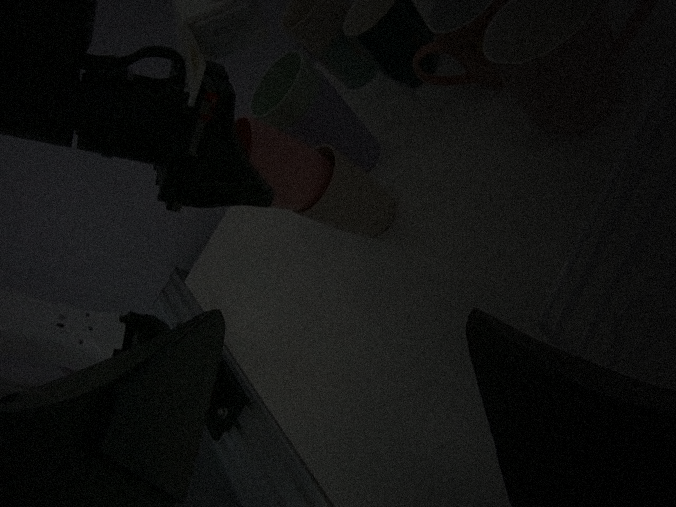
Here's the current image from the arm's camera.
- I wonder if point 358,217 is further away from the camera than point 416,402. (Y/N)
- Y
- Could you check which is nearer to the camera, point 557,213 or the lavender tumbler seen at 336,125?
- Point 557,213 is closer.
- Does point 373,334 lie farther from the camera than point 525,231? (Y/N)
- Y
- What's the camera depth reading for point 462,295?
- Depth: 38.5 cm.
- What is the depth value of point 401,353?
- Point 401,353 sits about 40.5 cm away.
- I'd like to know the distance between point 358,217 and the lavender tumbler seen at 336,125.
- About 11.8 cm.
